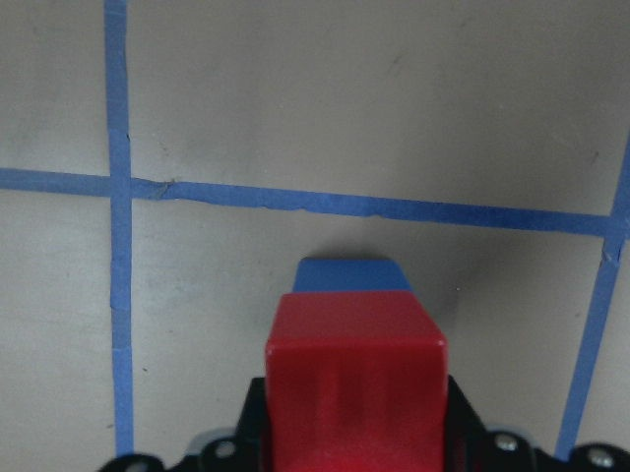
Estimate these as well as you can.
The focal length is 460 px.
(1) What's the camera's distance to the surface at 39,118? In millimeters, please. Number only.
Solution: 211
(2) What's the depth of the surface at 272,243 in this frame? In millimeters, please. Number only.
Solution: 222
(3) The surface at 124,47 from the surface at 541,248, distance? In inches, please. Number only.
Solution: 8.4
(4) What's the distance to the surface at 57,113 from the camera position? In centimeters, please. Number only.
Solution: 21.0
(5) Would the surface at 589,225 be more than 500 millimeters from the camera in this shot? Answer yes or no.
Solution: no
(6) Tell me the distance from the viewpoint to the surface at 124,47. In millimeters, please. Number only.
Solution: 203
